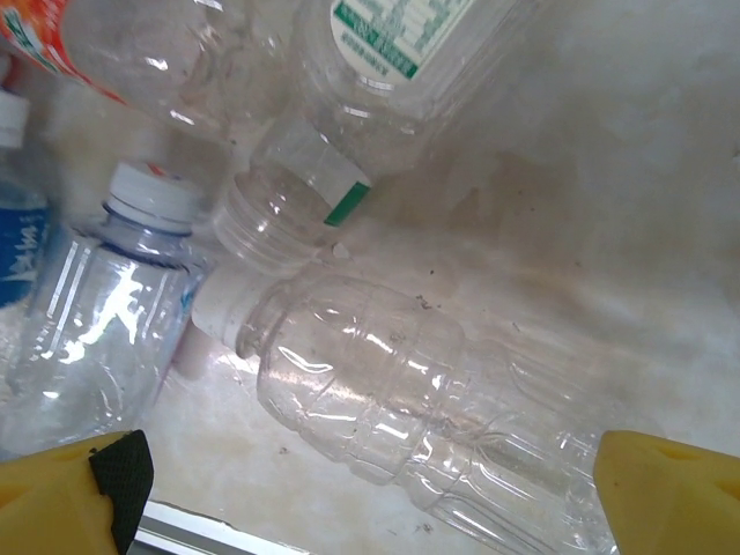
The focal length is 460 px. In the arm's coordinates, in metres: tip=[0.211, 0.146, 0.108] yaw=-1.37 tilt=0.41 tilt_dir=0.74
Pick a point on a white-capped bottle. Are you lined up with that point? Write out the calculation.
White-capped bottle: pixel (104, 312)
Where the gripper would land: (422, 344)
Offset right in the picture ≈ -0.112 m
Offset up in the picture ≈ 0.017 m
Picture right, in the arm's axes = (cos(yaw), sin(yaw)) = (cos(-1.37), sin(-1.37)) = (0.199, -0.980)
Picture up, in the arm's axes = (-sin(yaw), cos(yaw)) = (0.980, 0.199)
Move = offset right × picture right + offset up × picture up = -0.112 × (0.199, -0.980) + 0.017 × (0.980, 0.199) = (-0.006, 0.113) m
Target = tip + move = (0.211, 0.146) + (-0.006, 0.113) = (0.205, 0.259) m
Length of the move = √((-0.006)² + 0.113²) = 0.113 m
Lined up (within 0.02 m)? 0.113 ≥ 0.02, so no
